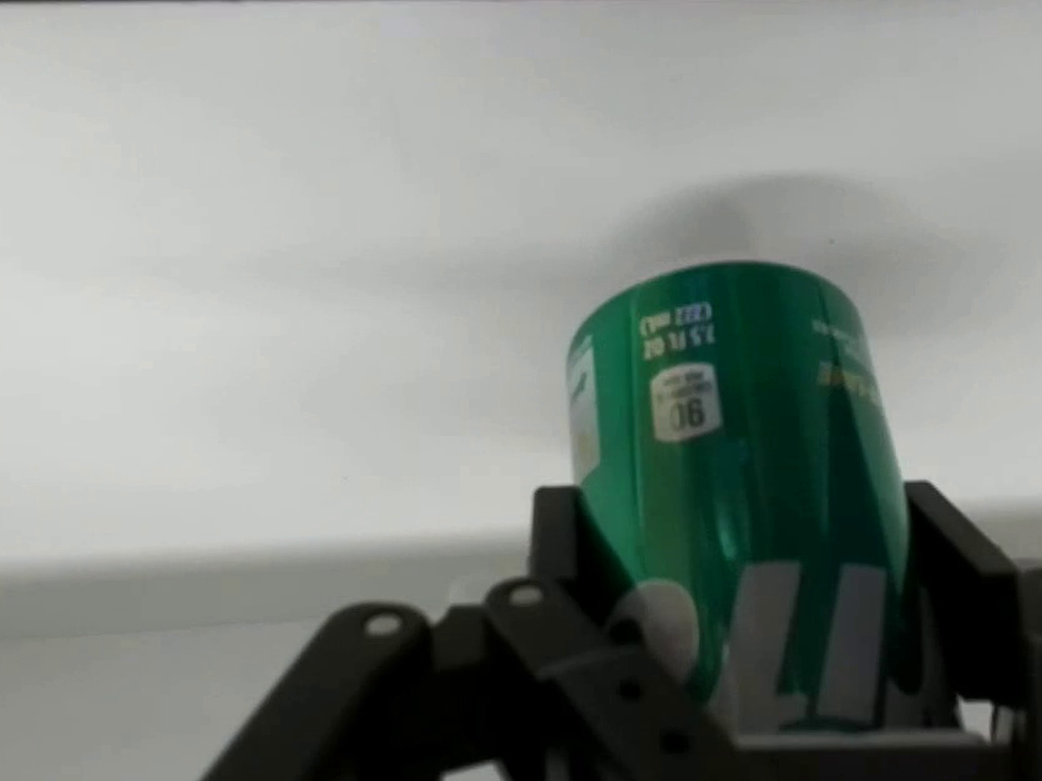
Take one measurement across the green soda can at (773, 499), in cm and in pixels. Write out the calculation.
Actual span ≈ 4.8 cm
Edges: (605, 543), (897, 467)
Span in the image = √((897 - 605)² + (543 - 467)²) = 302 px
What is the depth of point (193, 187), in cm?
20.4
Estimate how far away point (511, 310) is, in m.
0.249
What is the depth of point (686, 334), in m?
0.149
